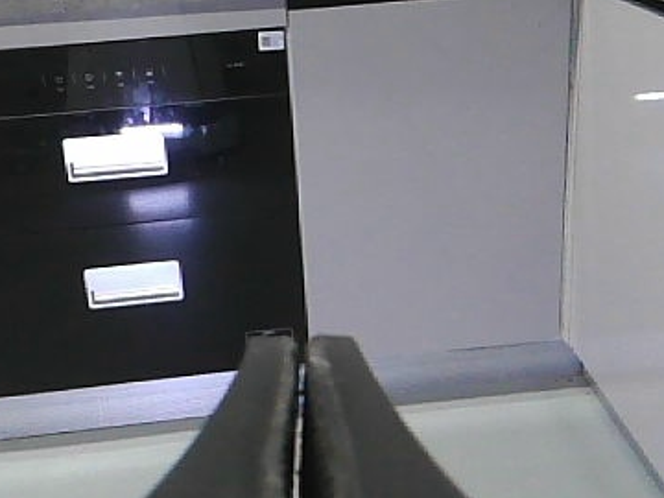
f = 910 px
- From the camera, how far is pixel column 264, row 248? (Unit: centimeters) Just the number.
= 159.4
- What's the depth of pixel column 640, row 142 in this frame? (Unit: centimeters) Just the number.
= 127.5
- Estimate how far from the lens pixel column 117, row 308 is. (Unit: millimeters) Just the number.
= 1615
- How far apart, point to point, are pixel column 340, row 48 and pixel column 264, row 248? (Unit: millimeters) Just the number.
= 374
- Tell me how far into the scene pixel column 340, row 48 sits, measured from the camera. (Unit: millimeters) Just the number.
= 1447
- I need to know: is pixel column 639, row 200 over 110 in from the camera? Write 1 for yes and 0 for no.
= 0
